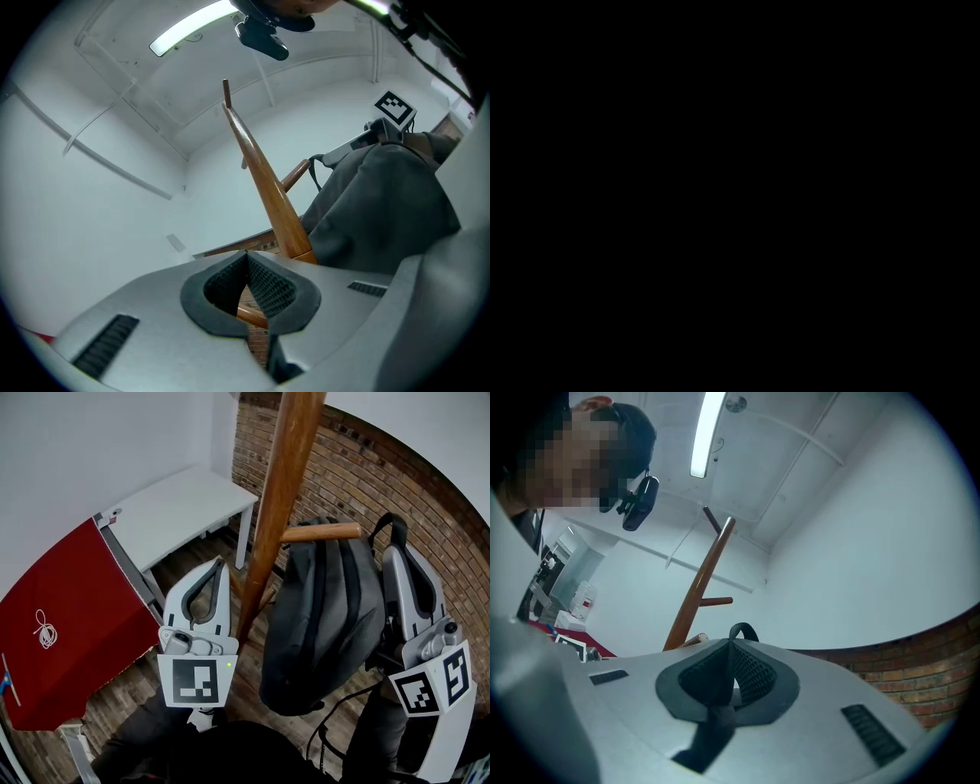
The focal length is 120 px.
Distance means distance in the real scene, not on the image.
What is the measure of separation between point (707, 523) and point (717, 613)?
61.21 inches

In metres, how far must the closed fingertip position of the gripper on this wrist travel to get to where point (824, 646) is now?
0.80

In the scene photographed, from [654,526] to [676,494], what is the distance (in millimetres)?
797

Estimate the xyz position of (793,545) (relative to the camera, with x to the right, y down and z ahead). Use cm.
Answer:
(76.9, -48.8, 132.8)

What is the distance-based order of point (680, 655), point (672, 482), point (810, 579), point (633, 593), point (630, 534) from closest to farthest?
point (680, 655)
point (810, 579)
point (633, 593)
point (630, 534)
point (672, 482)

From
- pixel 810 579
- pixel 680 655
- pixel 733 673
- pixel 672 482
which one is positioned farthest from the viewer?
pixel 672 482

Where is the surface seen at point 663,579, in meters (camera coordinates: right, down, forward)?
(-0.877, -0.063, 1.330)

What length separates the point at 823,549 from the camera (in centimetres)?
83.5

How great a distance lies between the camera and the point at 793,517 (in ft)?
4.78

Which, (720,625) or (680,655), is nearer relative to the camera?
(680,655)

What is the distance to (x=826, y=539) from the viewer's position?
0.82m

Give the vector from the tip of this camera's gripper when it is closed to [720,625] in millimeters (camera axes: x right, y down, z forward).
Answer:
(-151, 434, 1223)

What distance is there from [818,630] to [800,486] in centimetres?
161.1

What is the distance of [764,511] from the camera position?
1550 millimetres

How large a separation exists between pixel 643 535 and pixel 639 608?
114.8 centimetres

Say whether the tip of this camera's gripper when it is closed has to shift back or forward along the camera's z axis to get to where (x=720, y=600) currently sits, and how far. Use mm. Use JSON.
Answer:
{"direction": "forward", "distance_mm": 154}

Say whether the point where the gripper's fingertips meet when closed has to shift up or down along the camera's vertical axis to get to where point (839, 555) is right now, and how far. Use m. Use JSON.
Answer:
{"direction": "up", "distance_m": 0.264}

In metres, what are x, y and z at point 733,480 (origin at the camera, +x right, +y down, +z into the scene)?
(0.008, -1.524, 1.368)

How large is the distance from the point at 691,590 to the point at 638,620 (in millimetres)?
1330

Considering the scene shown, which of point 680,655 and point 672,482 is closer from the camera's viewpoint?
point 680,655

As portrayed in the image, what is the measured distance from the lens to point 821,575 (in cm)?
79.7

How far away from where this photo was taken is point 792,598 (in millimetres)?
1055

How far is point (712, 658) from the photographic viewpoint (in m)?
0.08

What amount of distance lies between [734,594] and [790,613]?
757 mm

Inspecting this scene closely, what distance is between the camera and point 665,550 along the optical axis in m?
1.47

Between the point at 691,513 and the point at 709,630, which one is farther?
the point at 691,513

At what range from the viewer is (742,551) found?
186.1 centimetres
